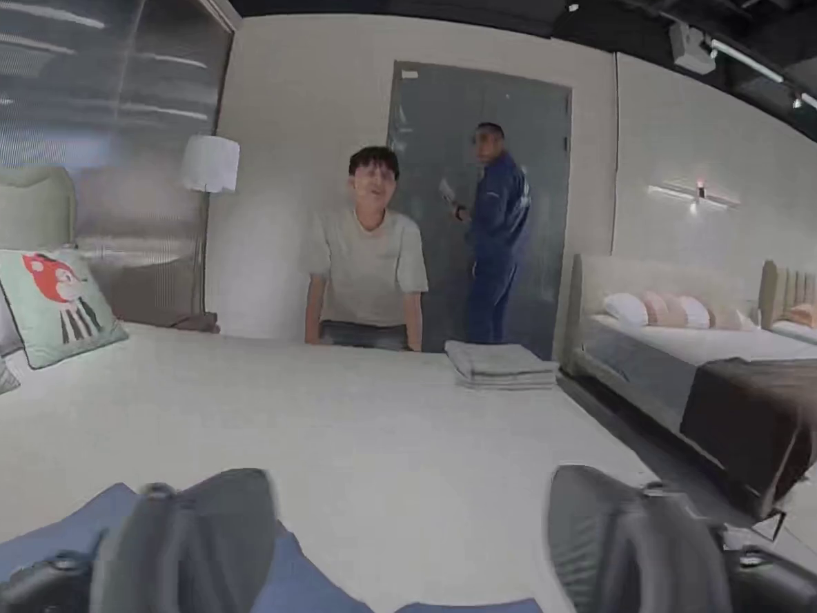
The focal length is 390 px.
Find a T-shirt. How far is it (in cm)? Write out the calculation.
Position in the image: (366, 268)
Edges: (304, 259), (425, 273)
Span in pixels = sqrt((425 - 304)^2 + (273 - 259)^2) = 122 px
Real span: about 47.0 cm
Distance = focal length * real span / span in pixels = 390 * 47.0 / 122 = 150.2 cm
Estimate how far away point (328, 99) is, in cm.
266.8
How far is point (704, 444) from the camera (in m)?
1.312
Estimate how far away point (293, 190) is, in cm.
271.8
